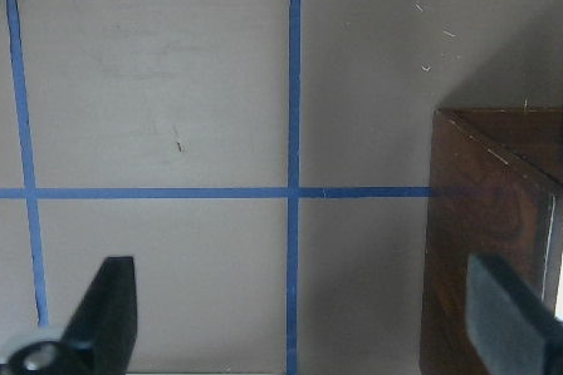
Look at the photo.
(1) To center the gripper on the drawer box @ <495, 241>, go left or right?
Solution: right
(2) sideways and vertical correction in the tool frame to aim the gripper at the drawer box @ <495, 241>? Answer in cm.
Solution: right: 15.4, down: 6.2
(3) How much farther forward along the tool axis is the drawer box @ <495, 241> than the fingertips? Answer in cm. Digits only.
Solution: 23.4
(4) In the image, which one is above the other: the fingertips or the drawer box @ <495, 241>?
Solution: the drawer box @ <495, 241>
